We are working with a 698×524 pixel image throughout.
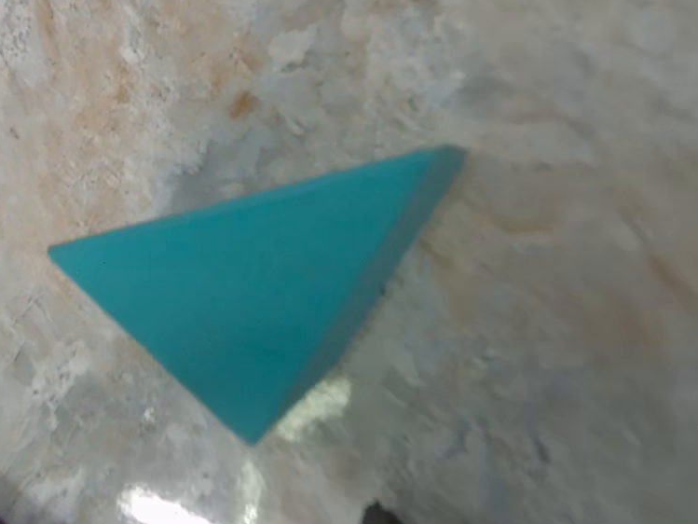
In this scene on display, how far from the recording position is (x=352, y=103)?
101 millimetres

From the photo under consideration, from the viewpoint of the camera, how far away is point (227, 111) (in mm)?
107

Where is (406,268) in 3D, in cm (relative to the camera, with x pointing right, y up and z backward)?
(0.8, 0.0, -10.2)

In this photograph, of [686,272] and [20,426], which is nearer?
[686,272]

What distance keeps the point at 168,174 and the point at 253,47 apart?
0.03m

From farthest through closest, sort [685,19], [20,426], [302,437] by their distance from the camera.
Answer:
[20,426], [302,437], [685,19]

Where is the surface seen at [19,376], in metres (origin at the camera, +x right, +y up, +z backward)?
(-0.074, -0.025, -0.131)

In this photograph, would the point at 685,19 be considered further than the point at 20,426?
No

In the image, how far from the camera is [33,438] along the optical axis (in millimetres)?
132

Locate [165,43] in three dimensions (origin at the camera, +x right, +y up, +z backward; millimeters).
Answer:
(-34, 38, -109)

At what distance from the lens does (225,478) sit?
0.386 feet

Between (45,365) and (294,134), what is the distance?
7.4 cm

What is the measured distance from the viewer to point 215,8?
106 mm

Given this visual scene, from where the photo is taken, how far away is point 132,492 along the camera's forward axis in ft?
0.41

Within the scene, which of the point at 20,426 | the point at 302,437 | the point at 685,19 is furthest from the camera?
the point at 20,426

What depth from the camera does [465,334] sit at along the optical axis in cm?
10.2

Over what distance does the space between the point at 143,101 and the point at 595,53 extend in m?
0.07

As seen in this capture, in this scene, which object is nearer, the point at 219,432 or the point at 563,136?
the point at 563,136

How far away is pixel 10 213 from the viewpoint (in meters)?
0.13

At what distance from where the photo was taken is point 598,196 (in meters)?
0.09

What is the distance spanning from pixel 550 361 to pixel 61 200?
0.09 meters

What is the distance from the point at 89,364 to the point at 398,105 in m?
0.08
